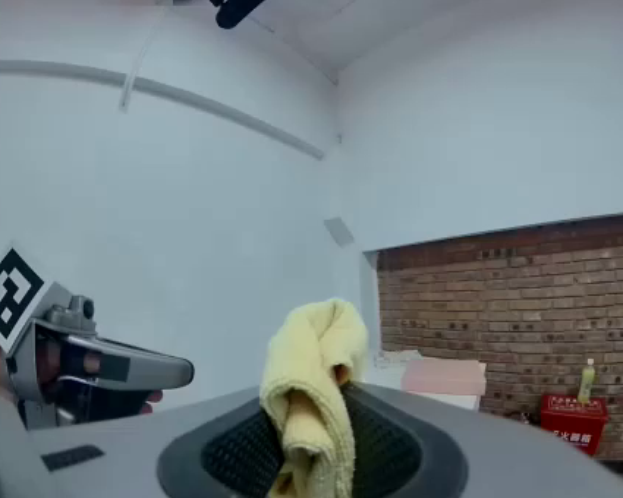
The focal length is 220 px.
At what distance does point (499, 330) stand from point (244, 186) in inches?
63.40

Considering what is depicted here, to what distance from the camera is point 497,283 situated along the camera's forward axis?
101.4 centimetres

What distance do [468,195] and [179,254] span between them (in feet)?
4.787

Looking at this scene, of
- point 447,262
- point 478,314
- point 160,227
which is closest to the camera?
point 160,227

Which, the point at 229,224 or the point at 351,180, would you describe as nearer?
the point at 229,224

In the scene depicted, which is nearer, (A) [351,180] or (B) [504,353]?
(B) [504,353]

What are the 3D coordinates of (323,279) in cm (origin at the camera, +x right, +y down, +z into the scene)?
(7.6, 19.3, 141.6)

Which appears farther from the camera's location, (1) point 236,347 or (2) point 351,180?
(2) point 351,180

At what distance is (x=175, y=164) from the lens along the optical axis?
3.072ft

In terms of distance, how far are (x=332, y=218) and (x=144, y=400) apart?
1.392 metres

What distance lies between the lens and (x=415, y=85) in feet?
4.273

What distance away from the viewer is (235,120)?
1.192 m

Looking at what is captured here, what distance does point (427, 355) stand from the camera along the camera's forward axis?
123.7 cm

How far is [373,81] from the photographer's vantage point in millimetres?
1555

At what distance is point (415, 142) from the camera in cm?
129.5

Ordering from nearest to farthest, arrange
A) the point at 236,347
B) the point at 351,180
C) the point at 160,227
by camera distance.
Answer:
the point at 160,227 → the point at 236,347 → the point at 351,180

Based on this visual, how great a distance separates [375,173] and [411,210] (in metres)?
0.376

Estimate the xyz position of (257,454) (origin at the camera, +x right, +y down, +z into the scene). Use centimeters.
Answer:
(-2.2, 8.1, 6.5)

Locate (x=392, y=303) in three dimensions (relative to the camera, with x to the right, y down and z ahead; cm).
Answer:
(56.5, 37.6, 146.6)

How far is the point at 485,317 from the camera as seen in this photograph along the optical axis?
103.0 cm

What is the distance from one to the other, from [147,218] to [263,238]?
567 millimetres

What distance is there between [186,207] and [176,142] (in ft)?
1.120

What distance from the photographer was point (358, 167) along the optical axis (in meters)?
1.589
